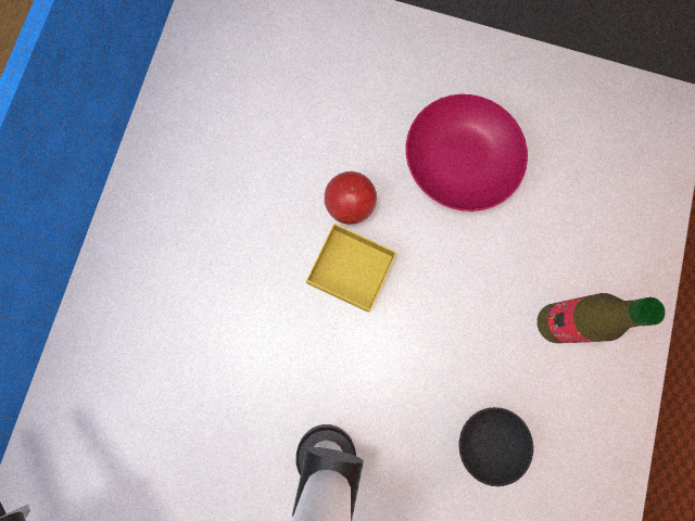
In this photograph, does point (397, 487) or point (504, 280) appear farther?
point (504, 280)

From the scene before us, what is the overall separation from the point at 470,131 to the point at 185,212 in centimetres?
45.8

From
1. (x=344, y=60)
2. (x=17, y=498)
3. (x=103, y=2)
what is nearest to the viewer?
(x=103, y=2)

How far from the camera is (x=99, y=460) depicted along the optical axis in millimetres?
728

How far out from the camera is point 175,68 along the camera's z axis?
83.2cm

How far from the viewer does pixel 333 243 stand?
79.4 centimetres

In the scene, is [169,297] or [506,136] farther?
[506,136]

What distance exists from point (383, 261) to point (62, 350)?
476 mm

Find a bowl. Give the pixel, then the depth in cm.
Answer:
(466, 152), 83.0 cm

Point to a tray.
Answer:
(351,267)

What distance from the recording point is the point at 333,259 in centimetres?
79.0

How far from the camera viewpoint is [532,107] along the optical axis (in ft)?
2.799

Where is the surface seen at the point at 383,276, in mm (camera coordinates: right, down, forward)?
(53, 23, 780)

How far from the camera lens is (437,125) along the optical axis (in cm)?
82.7

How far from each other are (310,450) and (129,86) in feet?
1.921

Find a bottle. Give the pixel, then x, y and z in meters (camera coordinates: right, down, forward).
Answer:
(596,318), at (0.299, 0.070, 0.637)

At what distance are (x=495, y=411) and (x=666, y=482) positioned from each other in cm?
47.4

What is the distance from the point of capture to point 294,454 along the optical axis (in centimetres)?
74.3

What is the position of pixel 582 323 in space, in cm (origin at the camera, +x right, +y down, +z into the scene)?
(29.1, 7.9, 65.8)

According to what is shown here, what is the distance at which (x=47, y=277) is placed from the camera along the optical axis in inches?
27.86
